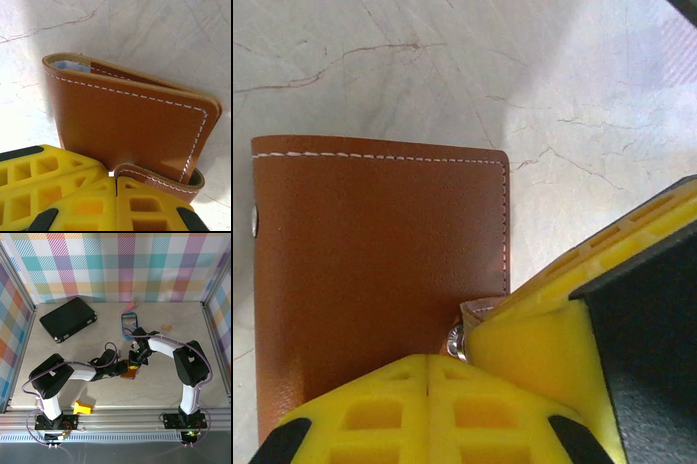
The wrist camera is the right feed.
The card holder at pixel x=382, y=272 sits 3 cm from the gripper's fingertips.
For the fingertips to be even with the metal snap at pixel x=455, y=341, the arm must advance 1 cm.
